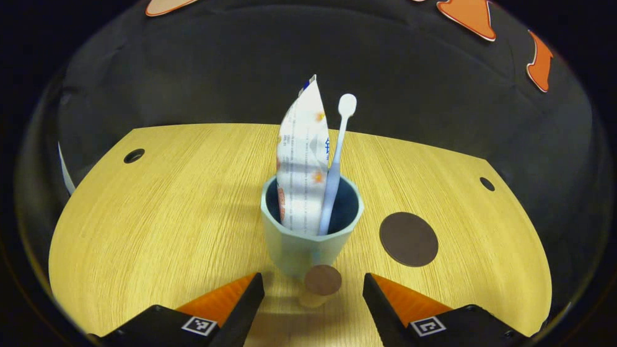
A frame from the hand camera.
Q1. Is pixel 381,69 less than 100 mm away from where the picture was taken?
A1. No

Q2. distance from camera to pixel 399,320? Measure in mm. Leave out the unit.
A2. 67

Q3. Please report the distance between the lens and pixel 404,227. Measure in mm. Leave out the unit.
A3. 239

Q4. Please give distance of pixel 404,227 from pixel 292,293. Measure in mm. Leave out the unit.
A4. 175

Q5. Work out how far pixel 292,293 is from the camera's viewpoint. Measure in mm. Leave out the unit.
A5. 162

